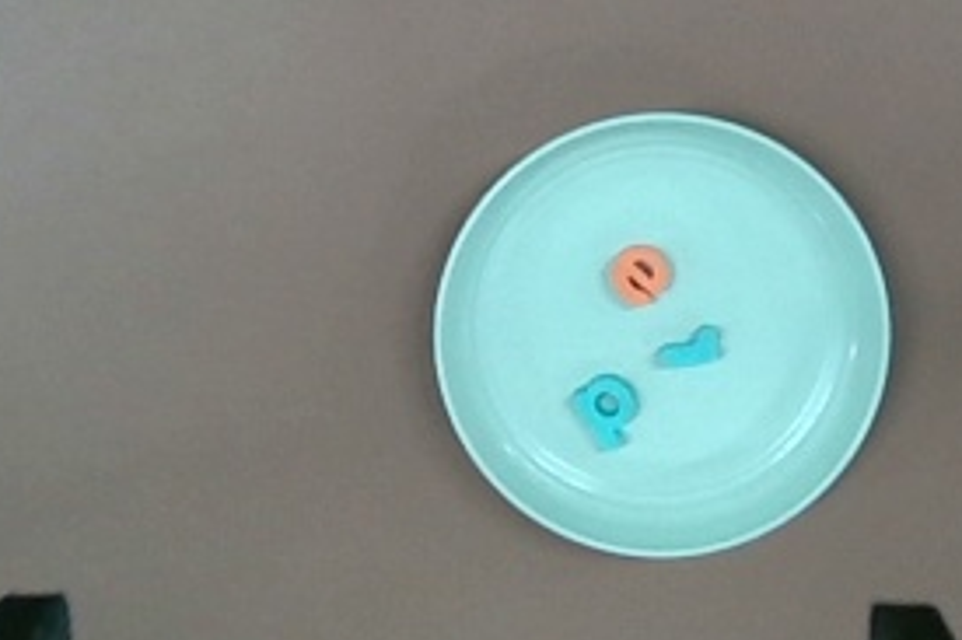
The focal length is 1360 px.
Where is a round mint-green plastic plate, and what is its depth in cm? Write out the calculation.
Location: (739, 435)
Opposite edges: (435, 333), (890, 333)
Apparent size = 890 - 435 = 455 px
Real size ≈ 19.9 cm
Depth = focal length · real size / apparent size = 1360 · 19.9 / 455 = 59.5 cm
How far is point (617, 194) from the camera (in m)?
0.601
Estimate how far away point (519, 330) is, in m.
0.609
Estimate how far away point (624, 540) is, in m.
0.605
